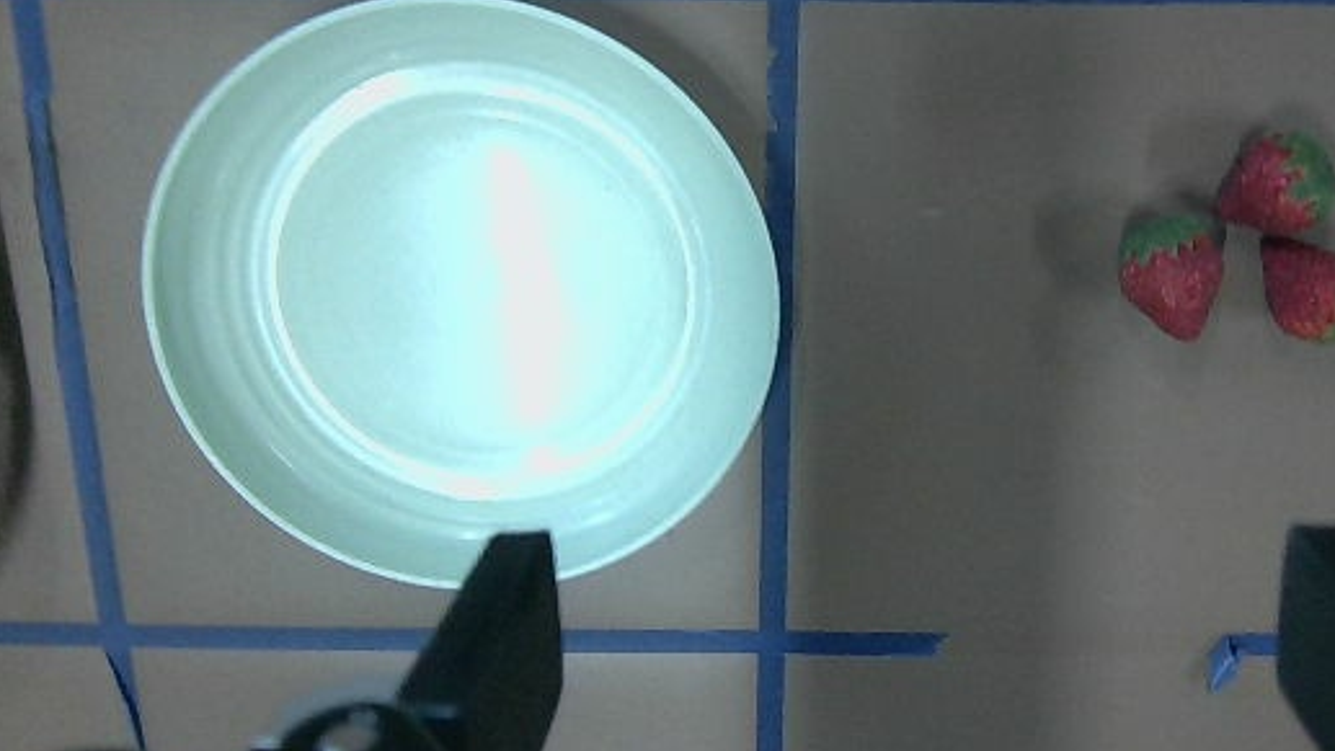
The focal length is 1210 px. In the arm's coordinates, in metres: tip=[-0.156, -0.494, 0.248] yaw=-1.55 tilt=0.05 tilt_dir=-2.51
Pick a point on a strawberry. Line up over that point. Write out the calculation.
Strawberry: at (1165, 254)
Spot straight below the gripper: (860, 213)
Offset right in the picture ~ 0.094 m
Offset up in the picture ~ -0.011 m
Picture right, in the arm's axes = (cos(yaw), sin(yaw)) = (cos(-1.55), sin(-1.55)) = (0.021, -1.000)
Picture up, in the arm's axes = (-sin(yaw), cos(yaw)) = (1.000, 0.021)
Move = offset right * picture right + offset up * picture up = 0.094 * (0.021, -1.000) + (-0.011) * (1.000, 0.021) = (-0.009, -0.094) m
New position = tip + move = (-0.156, -0.494) + (-0.009, -0.094) = (-0.165, -0.588) m
Length of the move = sqrt((-0.009)**2 + (-0.094)**2) = 0.094 m
Already lined up (within 0.02 m)? 0.094 >= 0.02, so no
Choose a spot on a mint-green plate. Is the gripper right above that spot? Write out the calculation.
Mint-green plate: at (460, 287)
Spot straight below the gripper: (860, 213)
Offset right in the picture ~ -0.132 m
Offset up in the picture ~ -0.020 m
Picture right, in the arm's axes = (cos(yaw), sin(yaw)) = (cos(-1.55), sin(-1.55)) = (0.021, -1.000)
Picture up, in the arm's axes = (-sin(yaw), cos(yaw)) = (1.000, 0.021)
Move = offset right * picture right + offset up * picture up = -0.132 * (0.021, -1.000) + (-0.020) * (1.000, 0.021) = (-0.023, 0.132) m
New position = tip + move = (-0.156, -0.494) + (-0.023, 0.132) = (-0.179, -0.362) m
Length of the move = sqrt((-0.023)**2 + 0.132**2) = 0.134 m
Lined up (within 0.02 m)? 0.134 >= 0.02, so no
